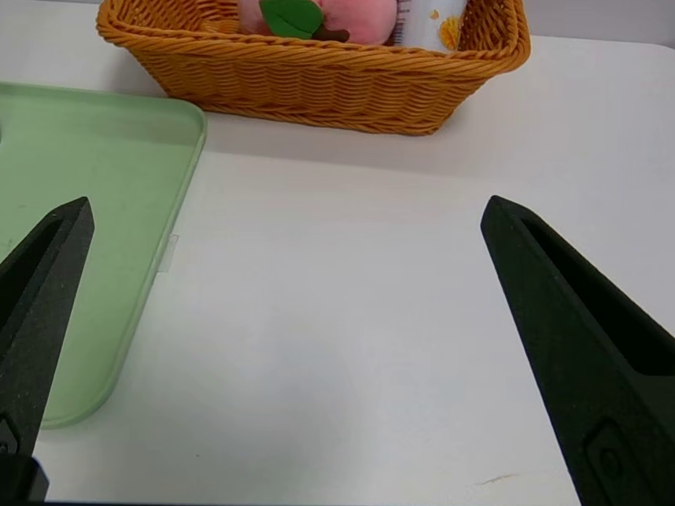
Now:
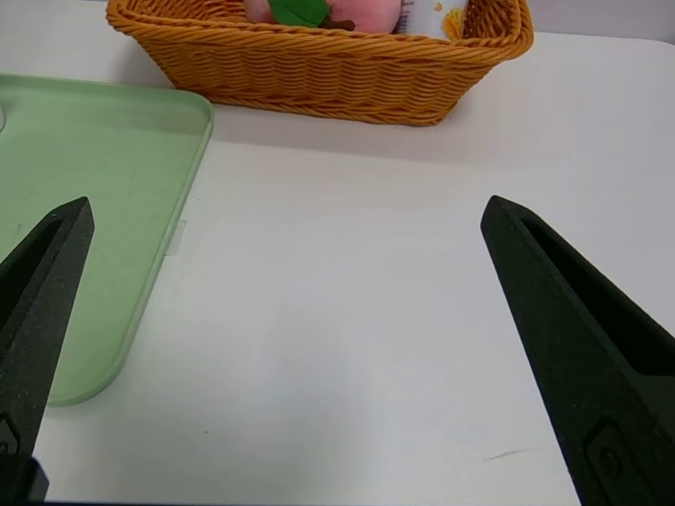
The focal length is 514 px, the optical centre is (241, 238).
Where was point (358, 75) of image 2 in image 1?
[353, 85]
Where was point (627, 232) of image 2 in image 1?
[624, 245]
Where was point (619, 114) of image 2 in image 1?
[617, 121]
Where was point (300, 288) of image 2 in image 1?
[293, 305]
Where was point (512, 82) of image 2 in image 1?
[510, 88]
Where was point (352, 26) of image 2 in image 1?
[347, 35]
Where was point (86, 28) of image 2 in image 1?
[77, 34]
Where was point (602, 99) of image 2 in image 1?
[600, 106]
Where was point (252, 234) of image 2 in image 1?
[245, 249]
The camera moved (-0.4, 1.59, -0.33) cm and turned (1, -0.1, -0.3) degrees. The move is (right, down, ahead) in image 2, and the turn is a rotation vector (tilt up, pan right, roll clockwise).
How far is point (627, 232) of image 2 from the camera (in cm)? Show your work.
In image 1: (624, 245)
Lens distortion: small
Corrected for the turn = (624, 245) rotated by (-1, 0.1, 0.3) degrees = (625, 256)
Parallax in y = 256 - 232 = 24 px
Pixels from centre = 256 - 238 = 18 px
Depth = (focal length × move down - pixels from centre × move ahead) / parallax = (514 × 1.59 - 18 × (-0.33)) / 24 = (817.26 - (-5.94)) / 24 = 823.2 / 24 = 34.3 cm
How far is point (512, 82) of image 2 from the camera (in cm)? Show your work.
In image 1: (510, 88)
Lens distortion: small
Corrected for the turn = (510, 88) rotated by (-1, 0.1, 0.3) degrees = (511, 99)
Parallax in y = 99 - 82 = 17 px
Pixels from centre = 99 - 238 = -139 px
Depth = (focal length × move down - pixels from centre × move ahead) / parallax = (514 × 1.59 - (-139) × (-0.33)) / 17 = (817.26 - 45.87) / 17 = 771.39 / 17 = 45.4 cm
